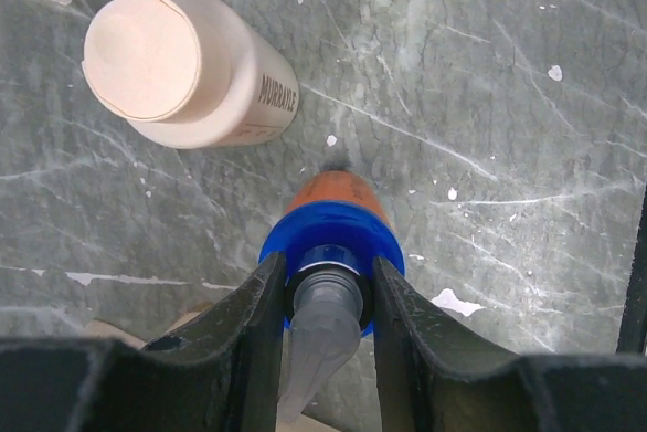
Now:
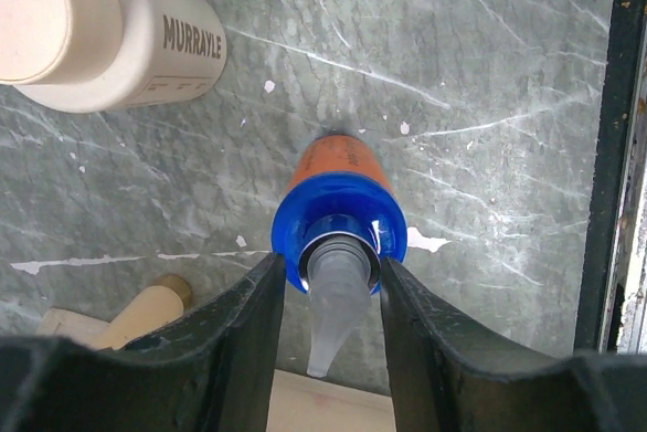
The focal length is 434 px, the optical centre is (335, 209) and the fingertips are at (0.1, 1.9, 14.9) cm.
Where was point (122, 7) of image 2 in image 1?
[232, 66]
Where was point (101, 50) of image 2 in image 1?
[209, 99]
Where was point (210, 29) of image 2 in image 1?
[289, 86]
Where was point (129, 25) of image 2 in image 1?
[235, 81]
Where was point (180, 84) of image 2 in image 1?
[259, 131]
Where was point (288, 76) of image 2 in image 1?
[350, 134]
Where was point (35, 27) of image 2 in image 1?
[168, 77]
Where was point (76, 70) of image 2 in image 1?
[188, 113]
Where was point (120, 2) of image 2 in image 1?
[232, 62]
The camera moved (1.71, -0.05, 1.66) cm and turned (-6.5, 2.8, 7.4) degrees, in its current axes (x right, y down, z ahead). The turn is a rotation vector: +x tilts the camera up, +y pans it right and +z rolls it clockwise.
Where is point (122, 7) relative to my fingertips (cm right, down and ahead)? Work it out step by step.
Same point in image 1: (232, 66)
Lens distortion: small
Without the rotation = (232, 66) rotated by (6.5, -2.8, -7.4) degrees = (182, 24)
Disparity in x = 182 - 122 = 60 px
Pixels from centre = 182 - 335 = -153 px
Depth = (focal length * move right - pixels from centre * move ahead) / disparity = (434 * 1.71 - (-153) * 1.66) / 60 = (742.14 - (-253.98)) / 60 = 996.12 / 60 = 16.6 cm
Right of the camera ~ -8.3 cm
Down from the camera ~ -7.8 cm
Offset = (right, down, depth) - fingertips = (-8.3, -7.8, 16.6) - (0.1, 1.9, 14.9) = (-8.4, -9.7, 1.7) cm
If I closed now, would that point be between the fingertips? no
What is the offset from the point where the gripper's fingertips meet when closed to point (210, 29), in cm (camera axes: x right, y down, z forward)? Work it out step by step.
Same point in image 1: (289, 86)
Lens distortion: small
Without the rotation = (289, 86) rotated by (6.5, -2.8, -7.4) degrees = (246, 39)
Disparity in x = 246 - 210 = 36 px
Pixels from centre = 246 - 335 = -89 px
Depth = (focal length * move right - pixels from centre * move ahead) / disparity = (434 * 1.71 - (-89) * 1.66) / 36 = (742.14 - (-147.74)) / 36 = 889.88 / 36 = 24.7 cm
Right of the camera = (x - centre x) * depth / focal length = (210 - 335) * 24.7 / 434 = -7.1 cm
Down from the camera = (y - centre y) * depth / focal length = (29 - 209) * 24.7 / 434 = -10.2 cm
Offset = (right, down, depth) - fingertips = (-7.1, -10.2, 24.7) - (0.1, 1.9, 14.9) = (-7.2, -12.1, 9.8) cm
If I closed now, would that point be between the fingertips? no
